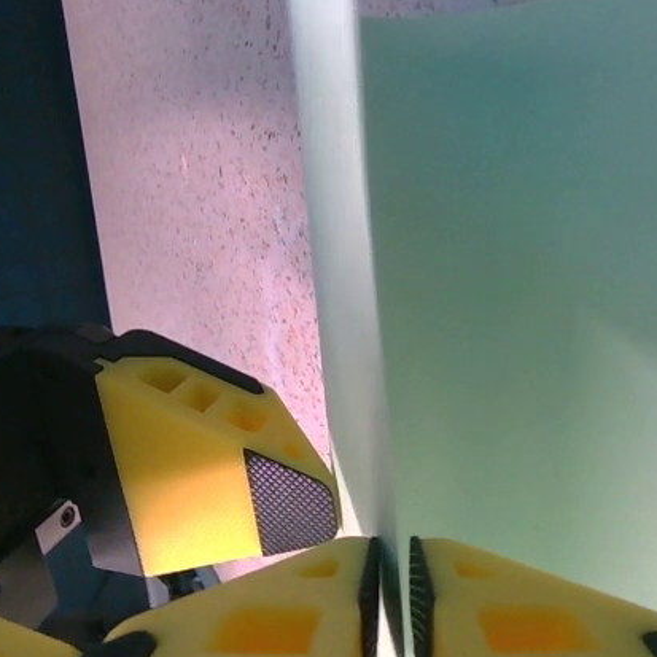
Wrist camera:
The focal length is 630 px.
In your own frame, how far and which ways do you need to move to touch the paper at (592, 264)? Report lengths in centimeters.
3.9 right, 3.1 up, 4.8 forward
